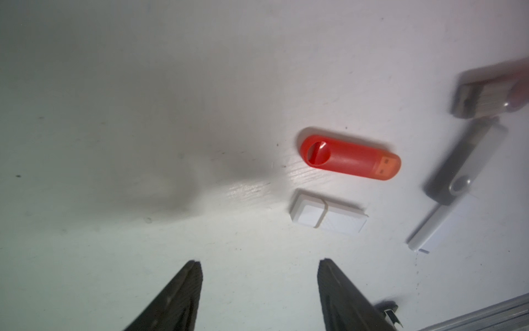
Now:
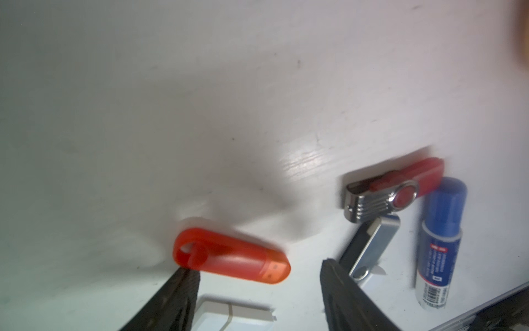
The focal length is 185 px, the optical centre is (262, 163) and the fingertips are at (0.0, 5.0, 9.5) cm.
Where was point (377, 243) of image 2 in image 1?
[483, 151]
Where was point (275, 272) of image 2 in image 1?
[386, 167]
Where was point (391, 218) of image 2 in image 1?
[499, 128]
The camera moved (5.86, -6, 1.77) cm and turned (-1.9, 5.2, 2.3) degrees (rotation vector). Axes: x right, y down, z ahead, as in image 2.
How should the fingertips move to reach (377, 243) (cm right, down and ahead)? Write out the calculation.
In image 1: (483, 151)
Lens distortion: small
With the camera's turn undone = (483, 151) rotated by (1.9, -5.2, -2.3) degrees = (446, 139)
Disparity in y = 139 - 243 = -104 px
Pixels from centre = 139 - 163 = -24 px
Depth = (focal length × move down - pixels from centre × move ahead) / disparity = (185 × (-6) - (-24) × 1.77) / (-104) = (-1110 - (-42.48)) / (-104) = -1067.52 / (-104) = 10.3 cm
Right of the camera ≈ 6.4 cm
Down from the camera ≈ 4.2 cm
Offset = (right, down, depth) - fingertips = (6.4, 4.2, 10.3) - (0.0, 5.0, 9.5) = (6.4, -0.8, 0.8) cm
If I closed now, would that point be between the fingertips? no
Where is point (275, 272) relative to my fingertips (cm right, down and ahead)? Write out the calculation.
In image 1: (386, 167)
Lens distortion: small
With the camera's turn undone = (386, 167) rotated by (1.9, -5.2, -2.3) degrees = (363, 156)
Disparity in y = 156 - 272 = -116 px
Pixels from centre = 156 - 163 = -7 px
Depth = (focal length × move down - pixels from centre × move ahead) / disparity = (185 × (-6) - (-7) × 1.77) / (-116) = (-1110 - (-12.39)) / (-116) = -1097.61 / (-116) = 9.5 cm
Right of the camera ≈ 0.6 cm
Down from the camera ≈ 5.2 cm
Offset = (right, down, depth) - fingertips = (0.6, 5.2, 9.5) - (0.0, 5.0, 9.5) = (0.6, 0.2, 0.0) cm
If I closed now, would that point be between the fingertips? yes
